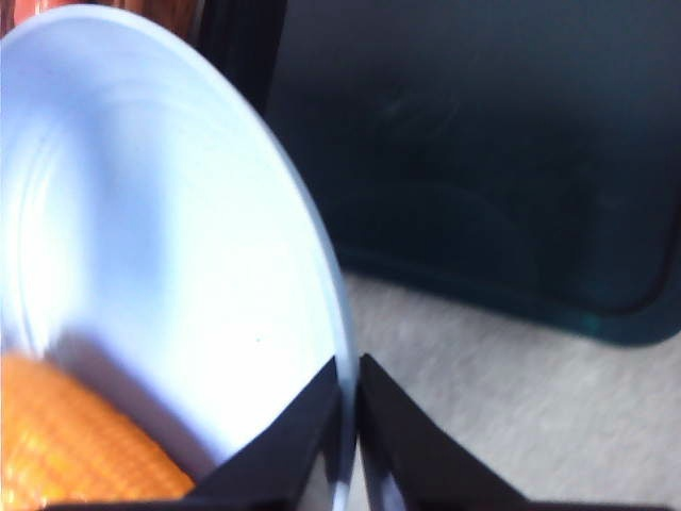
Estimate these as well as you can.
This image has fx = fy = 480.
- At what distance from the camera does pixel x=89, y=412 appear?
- 169mm
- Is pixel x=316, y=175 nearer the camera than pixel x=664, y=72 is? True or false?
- false
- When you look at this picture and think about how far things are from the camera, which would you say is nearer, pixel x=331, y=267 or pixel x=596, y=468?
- pixel x=331, y=267
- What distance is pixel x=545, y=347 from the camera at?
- 188mm
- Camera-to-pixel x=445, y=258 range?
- 209mm
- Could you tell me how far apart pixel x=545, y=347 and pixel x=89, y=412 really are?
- 169mm
